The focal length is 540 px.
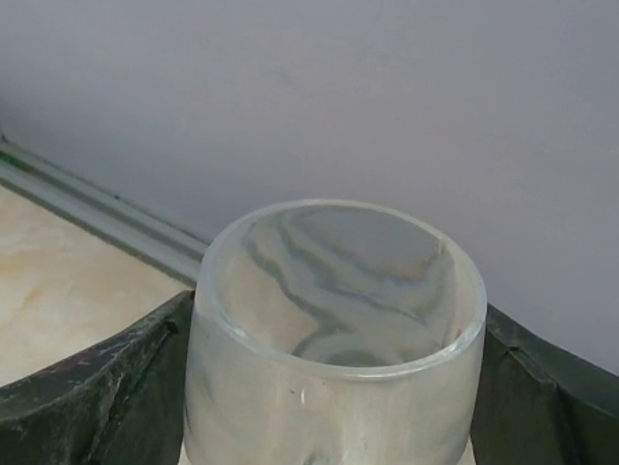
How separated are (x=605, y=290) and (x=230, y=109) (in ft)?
0.780

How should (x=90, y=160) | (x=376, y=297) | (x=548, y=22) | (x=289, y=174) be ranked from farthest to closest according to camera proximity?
(x=90, y=160) → (x=289, y=174) → (x=548, y=22) → (x=376, y=297)

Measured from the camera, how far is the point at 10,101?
475mm

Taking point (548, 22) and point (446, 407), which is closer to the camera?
point (446, 407)

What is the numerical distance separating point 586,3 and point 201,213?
1.016 feet

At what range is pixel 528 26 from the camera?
208mm

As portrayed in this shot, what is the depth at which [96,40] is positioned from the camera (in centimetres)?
36.0

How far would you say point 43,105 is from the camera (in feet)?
1.482

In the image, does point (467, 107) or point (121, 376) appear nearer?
point (121, 376)

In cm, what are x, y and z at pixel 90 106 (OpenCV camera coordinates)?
(-16.5, -9.5, 41.6)

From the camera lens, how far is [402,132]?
276 millimetres

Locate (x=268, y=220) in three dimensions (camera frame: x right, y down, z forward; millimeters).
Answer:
(-11, -3, 145)

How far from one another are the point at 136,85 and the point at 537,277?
0.282 metres

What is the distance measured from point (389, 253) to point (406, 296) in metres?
0.013

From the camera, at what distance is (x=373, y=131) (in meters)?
0.286

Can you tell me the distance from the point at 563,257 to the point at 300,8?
0.182 m

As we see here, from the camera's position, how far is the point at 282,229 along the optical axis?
0.484 ft

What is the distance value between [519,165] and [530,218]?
3.2 cm

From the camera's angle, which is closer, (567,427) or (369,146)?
(567,427)

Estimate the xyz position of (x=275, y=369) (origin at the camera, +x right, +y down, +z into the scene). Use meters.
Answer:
(-0.006, 0.025, 0.099)

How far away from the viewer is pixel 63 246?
392mm

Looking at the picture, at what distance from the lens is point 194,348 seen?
11.7 cm

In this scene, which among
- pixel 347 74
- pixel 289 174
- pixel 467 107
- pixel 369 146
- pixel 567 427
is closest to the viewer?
pixel 567 427
